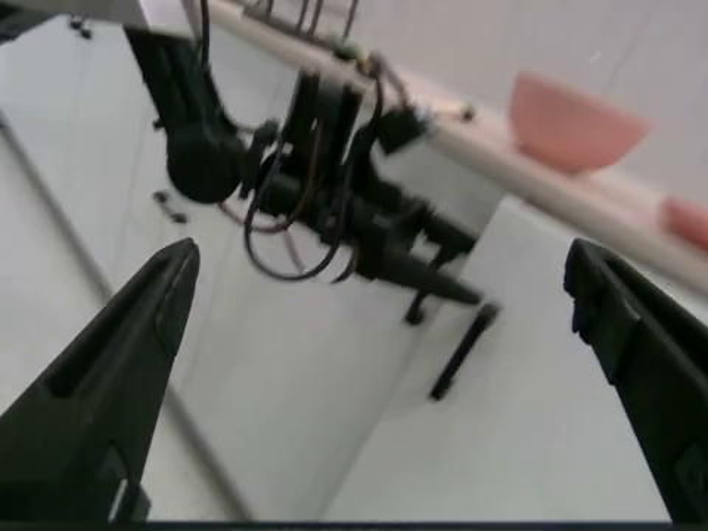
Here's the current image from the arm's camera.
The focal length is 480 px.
- At what distance from the camera does the surface at (394, 292) appear?
- about 549 millimetres
- Based on this photo, what's the distance between the surface at (705, 307) and the surface at (390, 437)?
- about 351 millimetres
- Say the depth of the surface at (390, 437).
- about 565 millimetres
